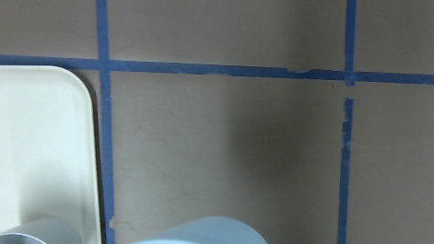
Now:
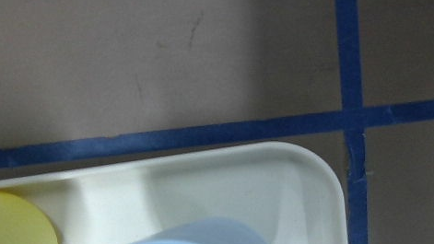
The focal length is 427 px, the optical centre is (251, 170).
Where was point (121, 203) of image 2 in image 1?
out of view
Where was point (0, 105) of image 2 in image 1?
out of view
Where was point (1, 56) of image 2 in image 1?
out of view
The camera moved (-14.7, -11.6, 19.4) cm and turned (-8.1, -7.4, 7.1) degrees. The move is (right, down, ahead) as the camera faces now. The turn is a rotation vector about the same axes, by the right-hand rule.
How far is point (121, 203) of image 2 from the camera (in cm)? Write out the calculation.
In image 1: out of view, so can't triangulate
Depth ~ 21.6 cm
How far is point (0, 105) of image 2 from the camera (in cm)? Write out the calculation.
In image 1: out of view, so can't triangulate
Depth ~ 20.2 cm
